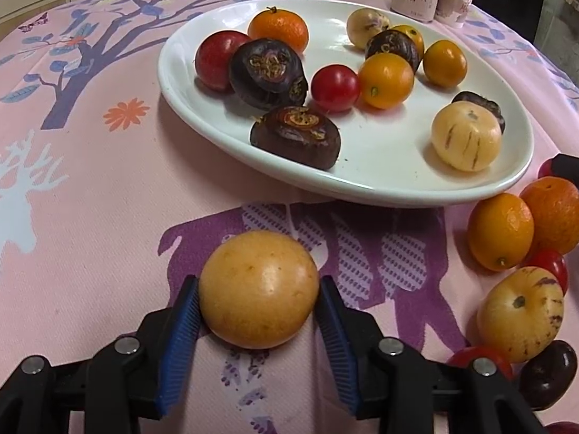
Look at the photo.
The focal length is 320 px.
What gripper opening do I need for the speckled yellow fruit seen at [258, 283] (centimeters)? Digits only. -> 4.0
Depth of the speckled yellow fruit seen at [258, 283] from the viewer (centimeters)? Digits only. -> 10.2
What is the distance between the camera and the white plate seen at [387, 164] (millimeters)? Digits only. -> 161
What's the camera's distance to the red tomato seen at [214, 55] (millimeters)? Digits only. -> 173
